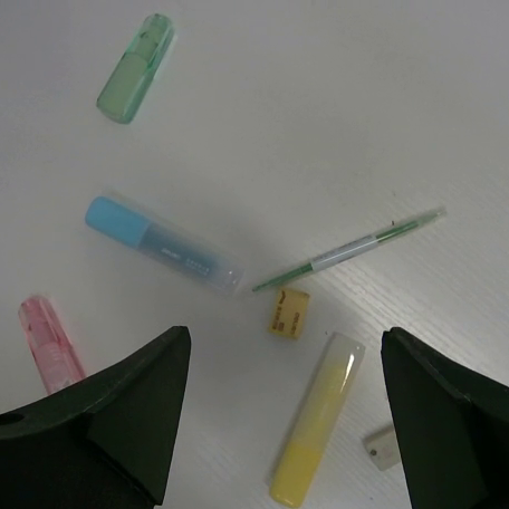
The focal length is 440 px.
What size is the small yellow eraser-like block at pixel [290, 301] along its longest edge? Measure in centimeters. I'd say 3.1 centimeters.
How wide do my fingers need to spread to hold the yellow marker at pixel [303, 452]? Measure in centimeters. About 2.5 centimeters.
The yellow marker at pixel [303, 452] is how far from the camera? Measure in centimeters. The yellow marker at pixel [303, 452] sits about 29.2 centimeters away.
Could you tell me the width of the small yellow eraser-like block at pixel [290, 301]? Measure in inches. The small yellow eraser-like block at pixel [290, 301]: about 0.8 inches.
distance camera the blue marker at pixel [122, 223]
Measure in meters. The blue marker at pixel [122, 223] sits about 0.307 meters away.
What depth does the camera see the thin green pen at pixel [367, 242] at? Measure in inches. Roughly 12.1 inches from the viewpoint.
